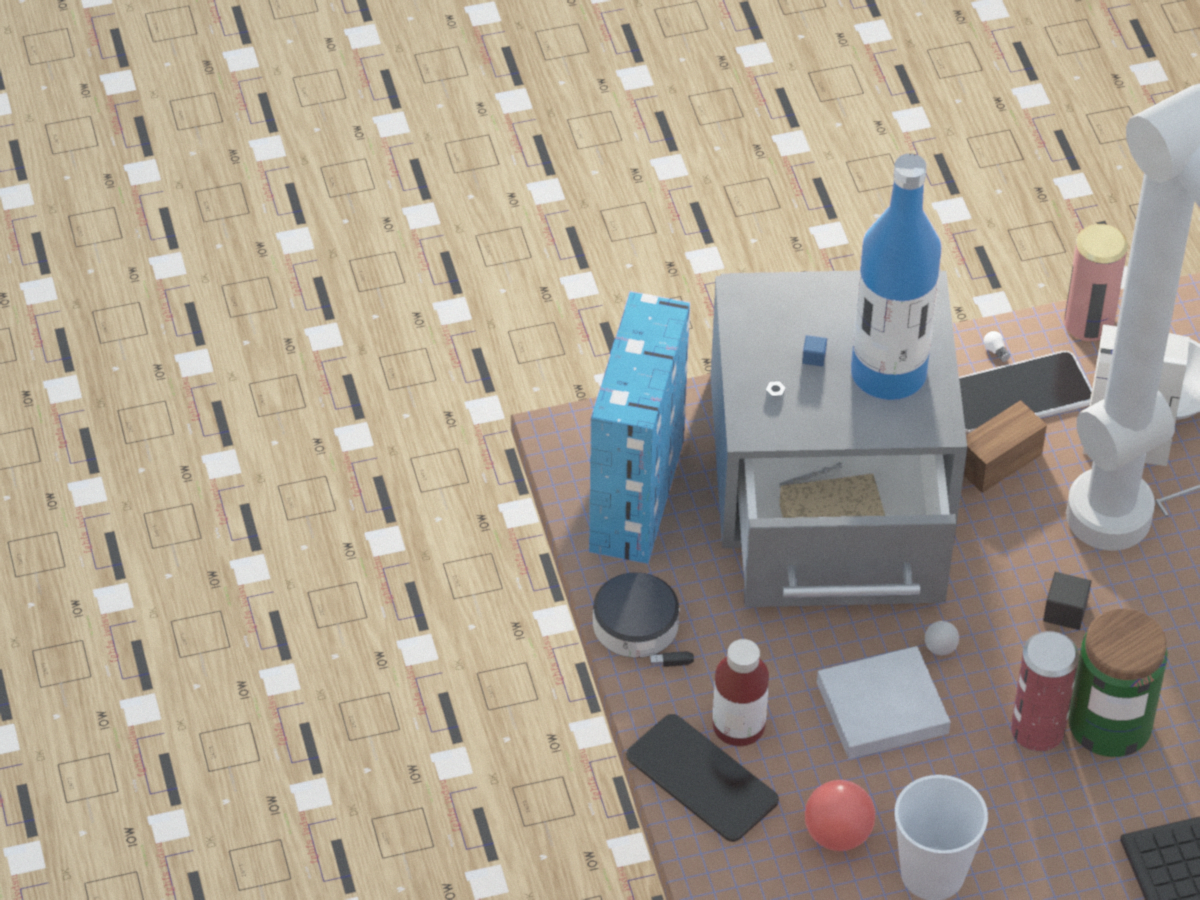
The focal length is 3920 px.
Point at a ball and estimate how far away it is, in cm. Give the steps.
Pixel: (839, 815)
Edge pixels: (840, 780), (840, 850)
Size in the image = 850 - 780 = 70 px
Actual size: about 6.6 cm
Distance = focal length * actual size / size in the image = 3920 * 6.6 / 70 = 369.6 cm
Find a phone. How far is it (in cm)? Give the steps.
Pixel: (702, 777)
Edge pixels: (646, 732), (758, 822)
Size in the image = sqrt((758 - 646)^2 + (822 - 732)^2) = 144 px
Actual size: about 14.6 cm
Distance = focal length * actual size / size in the image = 3920 * 14.6 / 144 = 397.4 cm
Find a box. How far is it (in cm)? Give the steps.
Pixel: (638, 427)
Edge pixels: (612, 556), (662, 298)
Size in the image = sqrt((662 - 612)^2 + (556 - 298)^2) = 263 px
Actual size: about 27.0 cm
Distance = focal length * actual size / size in the image = 3920 * 27.0 / 263 = 402.4 cm
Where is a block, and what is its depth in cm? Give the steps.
Pixel: (1003, 446)
Edge pixels: (964, 470), (1041, 420)
Size in the image = sqrt((1041 - 964)^2 + (470 - 420)^2) = 92 px
Actual size: about 9.4 cm
Distance = focal length * actual size / size in the image = 3920 * 9.4 / 92 = 400.5 cm
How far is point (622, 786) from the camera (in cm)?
453.1
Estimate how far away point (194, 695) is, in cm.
460.4
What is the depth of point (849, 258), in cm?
503.6
